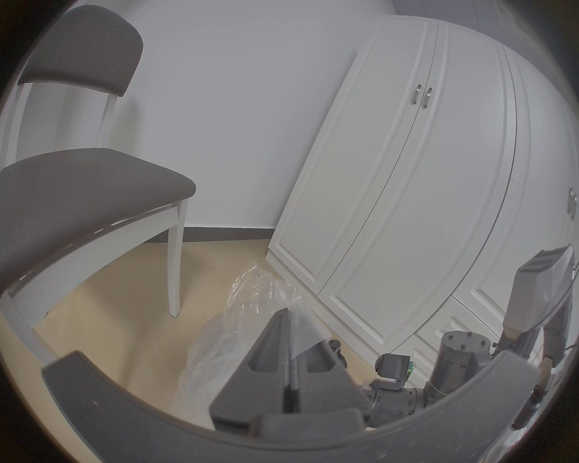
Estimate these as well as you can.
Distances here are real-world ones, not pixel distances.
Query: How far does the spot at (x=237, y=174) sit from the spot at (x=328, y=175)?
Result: 45.2 cm
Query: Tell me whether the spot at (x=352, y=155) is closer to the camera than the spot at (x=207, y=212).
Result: yes
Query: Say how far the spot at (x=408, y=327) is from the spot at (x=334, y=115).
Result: 94.8 cm
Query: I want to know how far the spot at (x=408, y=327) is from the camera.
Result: 42.1 cm
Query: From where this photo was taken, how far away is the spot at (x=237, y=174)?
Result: 75.0 cm
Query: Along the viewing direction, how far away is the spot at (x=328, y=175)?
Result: 65.0 cm
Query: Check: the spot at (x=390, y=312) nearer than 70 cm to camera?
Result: yes
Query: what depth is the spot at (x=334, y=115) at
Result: 61.7 cm
